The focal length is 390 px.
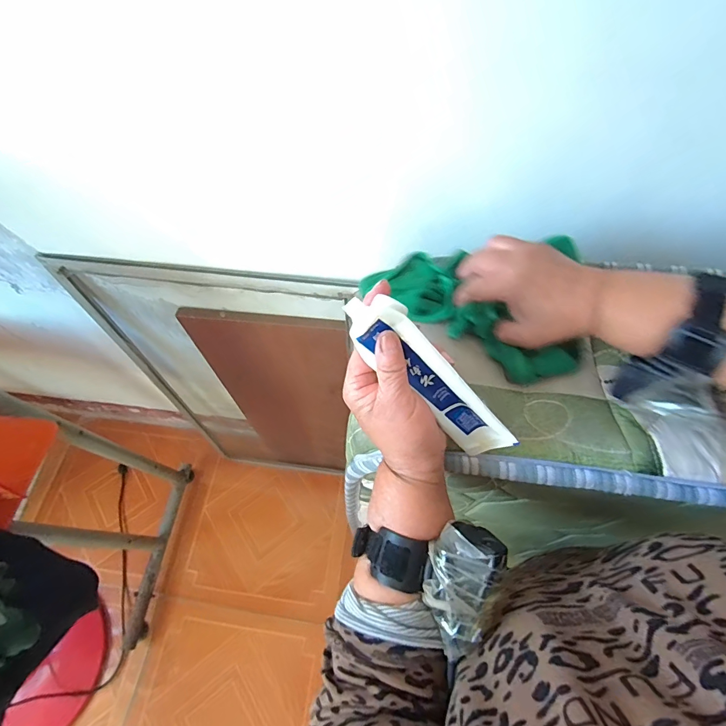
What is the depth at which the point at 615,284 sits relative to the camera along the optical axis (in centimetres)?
29.4

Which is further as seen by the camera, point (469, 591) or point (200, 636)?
point (200, 636)

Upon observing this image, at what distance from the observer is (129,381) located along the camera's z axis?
41.34 inches

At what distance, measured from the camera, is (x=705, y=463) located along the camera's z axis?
30.1 cm

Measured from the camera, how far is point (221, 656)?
1042 millimetres

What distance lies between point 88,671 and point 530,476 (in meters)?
1.32

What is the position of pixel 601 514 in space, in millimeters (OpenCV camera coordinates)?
(252, 160, 412)

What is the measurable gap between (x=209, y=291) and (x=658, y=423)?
0.56 m

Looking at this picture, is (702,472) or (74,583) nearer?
(702,472)

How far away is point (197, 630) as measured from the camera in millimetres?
1057

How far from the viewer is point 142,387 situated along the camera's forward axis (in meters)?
1.07

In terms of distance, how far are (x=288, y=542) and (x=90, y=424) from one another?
31.75 inches

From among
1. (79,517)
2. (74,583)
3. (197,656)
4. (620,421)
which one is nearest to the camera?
(620,421)

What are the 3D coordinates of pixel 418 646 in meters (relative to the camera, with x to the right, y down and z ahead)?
(0.037, 0.187, 0.256)

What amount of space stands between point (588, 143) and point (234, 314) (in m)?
0.73

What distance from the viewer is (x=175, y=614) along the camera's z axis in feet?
3.51

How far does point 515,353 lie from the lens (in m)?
0.33

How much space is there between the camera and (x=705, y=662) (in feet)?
0.60

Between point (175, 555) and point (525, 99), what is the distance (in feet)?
4.62

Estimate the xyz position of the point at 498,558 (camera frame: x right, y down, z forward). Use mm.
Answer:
(86, 124, 247)

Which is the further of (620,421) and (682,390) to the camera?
(620,421)

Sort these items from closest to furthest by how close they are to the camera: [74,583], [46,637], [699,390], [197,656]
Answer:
[699,390] → [46,637] → [74,583] → [197,656]

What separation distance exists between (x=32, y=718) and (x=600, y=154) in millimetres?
1968
